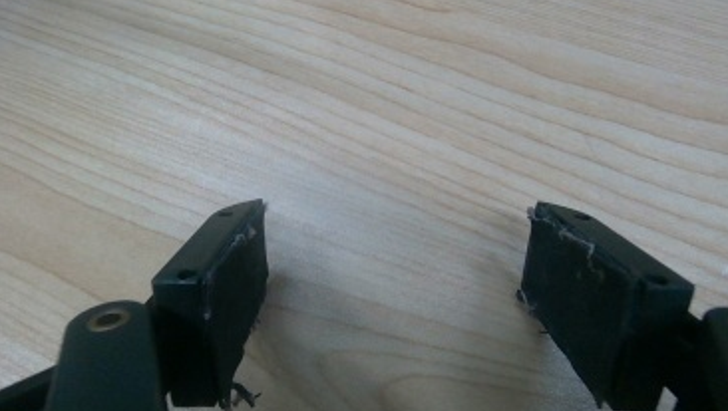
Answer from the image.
Pixel (474, 276) is how far from the camera? Measure in inches.
approximately 4.3in
Which is the far one, pixel (6, 92) or pixel (635, 10)?
pixel (635, 10)
Need the closer of pixel (524, 145) and pixel (689, 44) to the camera.
pixel (524, 145)
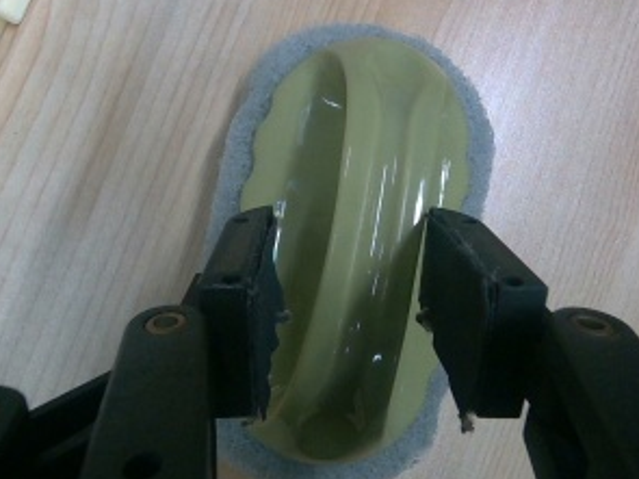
Pixel (345, 183) is how far from the camera? Measure in inches.
approximately 4.1in
Which is the far one, pixel (570, 326) or pixel (20, 334)?
pixel (20, 334)
Need the closer of pixel (310, 410) and pixel (549, 389) to the camera.
pixel (549, 389)
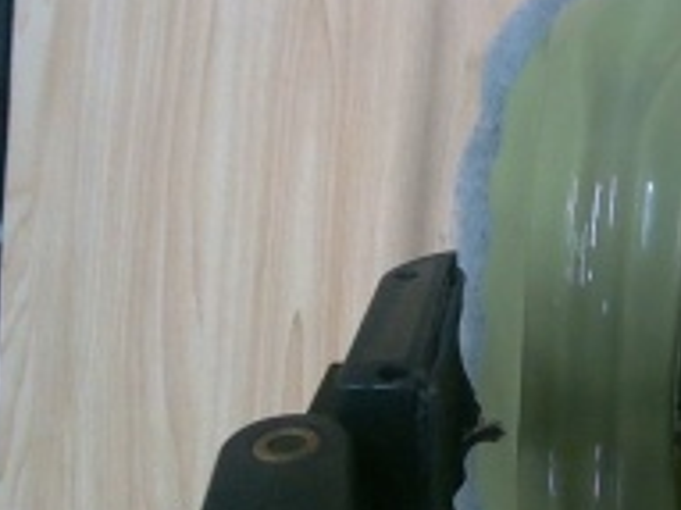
Pixel (383, 444) is how far from the camera? Measure in inches.
approximately 3.0in
Which is the far one, pixel (183, 465) or pixel (304, 176)?
pixel (183, 465)
Need the closer of pixel (664, 197) and pixel (1, 33) to the camera.
pixel (664, 197)
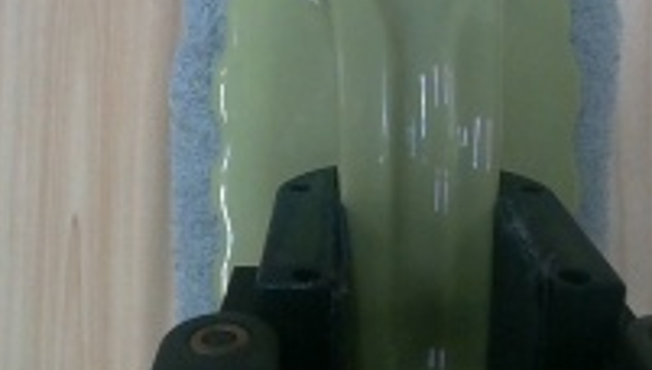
Pixel (510, 30) is how far from the camera? Measure in inches.
approximately 4.1in
Which is the far one, pixel (348, 56) or pixel (160, 212)?
pixel (160, 212)
Need the closer of pixel (588, 1) and pixel (11, 79) to the camera.
pixel (588, 1)
